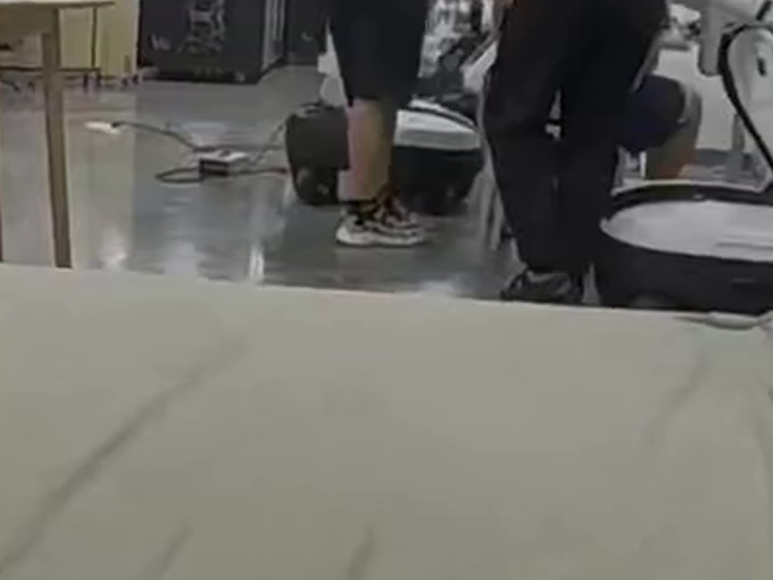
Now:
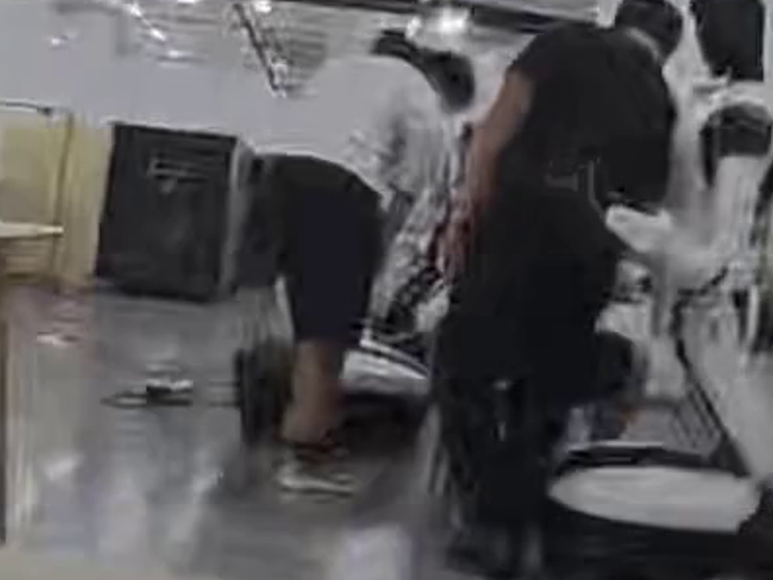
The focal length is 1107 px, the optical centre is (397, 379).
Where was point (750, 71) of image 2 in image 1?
out of view
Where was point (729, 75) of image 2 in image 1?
out of view
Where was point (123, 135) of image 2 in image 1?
out of view
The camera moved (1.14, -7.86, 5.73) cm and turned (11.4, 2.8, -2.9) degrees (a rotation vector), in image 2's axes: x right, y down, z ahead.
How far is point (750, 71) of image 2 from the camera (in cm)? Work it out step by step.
Same point in image 1: out of view, so can't triangulate
Depth by eye ≈ 254.6 cm
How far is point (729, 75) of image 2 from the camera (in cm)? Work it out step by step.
Same point in image 1: out of view, so can't triangulate
Depth by eye ≈ 256.0 cm
